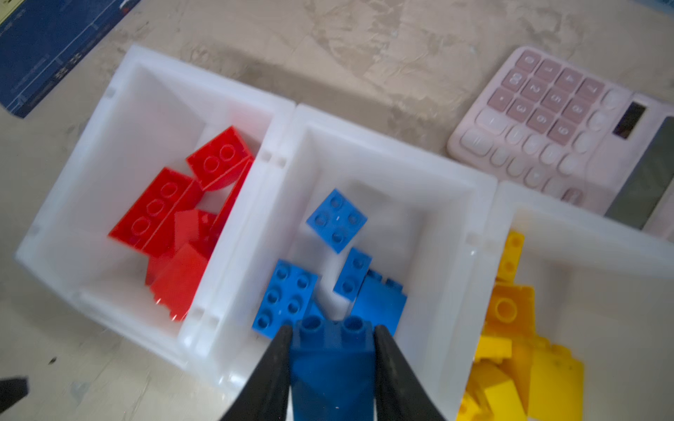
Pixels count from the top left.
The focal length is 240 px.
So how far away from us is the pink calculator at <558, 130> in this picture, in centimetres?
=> 18.8 cm
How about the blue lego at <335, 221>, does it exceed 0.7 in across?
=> yes
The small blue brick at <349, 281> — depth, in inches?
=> 6.2 in
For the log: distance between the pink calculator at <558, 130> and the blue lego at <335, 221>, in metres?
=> 0.190 m
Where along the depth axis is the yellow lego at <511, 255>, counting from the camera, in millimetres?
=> 157 mm
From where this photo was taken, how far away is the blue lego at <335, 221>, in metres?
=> 0.166 m
